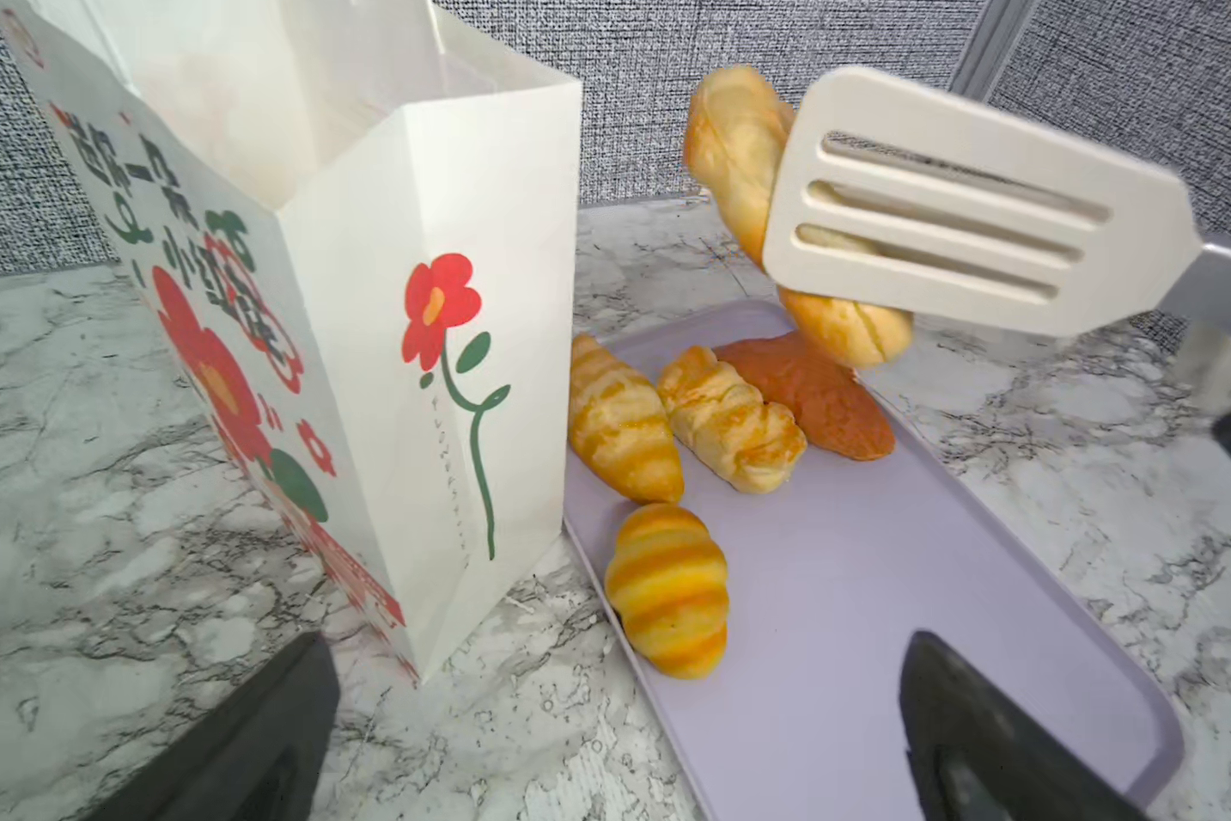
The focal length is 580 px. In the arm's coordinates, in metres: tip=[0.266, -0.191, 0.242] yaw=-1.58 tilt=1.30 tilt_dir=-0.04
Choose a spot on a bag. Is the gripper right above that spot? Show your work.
Bag: at (387, 297)
Where the gripper would land: below the picture
Error right in the picture ≈ -0.063 m
Error up in the picture ≈ 0.097 m
Picture right, in the arm's axes = (cos(yaw), sin(yaw)) = (cos(-1.58), sin(-1.58)) = (-0.009, -1.000)
Picture up, in the arm's axes = (-sin(yaw), cos(yaw)) = (1.000, -0.009)
Move = error right × picture right + error up × picture up = -0.063 × (-0.009, -1.000) + 0.097 × (1.000, -0.009) = (0.098, 0.062) m
Goal = tip + move = (0.266, -0.191) + (0.098, 0.062) = (0.364, -0.129) m
Length of the move = √(0.098² + 0.062²) = 0.116 m
Lined up (within 0.02 m)? 0.116 ≥ 0.02, so no
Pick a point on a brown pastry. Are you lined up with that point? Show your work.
Brown pastry: at (815, 396)
Where the gripper would land: below the picture
Error right in the picture ≈ 0.175 m
Error up in the picture ≈ 0.244 m
Picture right, in the arm's axes = (cos(yaw), sin(yaw)) = (cos(-1.58), sin(-1.58)) = (-0.009, -1.000)
Picture up, in the arm's axes = (-sin(yaw), cos(yaw)) = (1.000, -0.009)
Move = error right × picture right + error up × picture up = 0.175 × (-0.009, -1.000) + 0.244 × (1.000, -0.009) = (0.242, -0.177) m
Goal = tip + move = (0.266, -0.191) + (0.242, -0.177) = (0.508, -0.368) m
Length of the move = √(0.242² + (-0.177)²) = 0.300 m
Lined up (within 0.02 m)? 0.300 ≥ 0.02, so no
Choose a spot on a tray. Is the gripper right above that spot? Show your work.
Tray: at (923, 566)
Where the gripper would land: below the picture
Error right in the picture ≈ 0.235 m
Error up in the picture ≈ 0.147 m
Picture right, in the arm's axes = (cos(yaw), sin(yaw)) = (cos(-1.58), sin(-1.58)) = (-0.009, -1.000)
Picture up, in the arm's axes = (-sin(yaw), cos(yaw)) = (1.000, -0.009)
Move = error right × picture right + error up × picture up = 0.235 × (-0.009, -1.000) + 0.147 × (1.000, -0.009) = (0.145, -0.236) m
Goal = tip + move = (0.266, -0.191) + (0.145, -0.236) = (0.411, -0.427) m
Length of the move = √(0.145² + (-0.236)²) = 0.277 m
Lined up (within 0.02 m)? 0.277 ≥ 0.02, so no
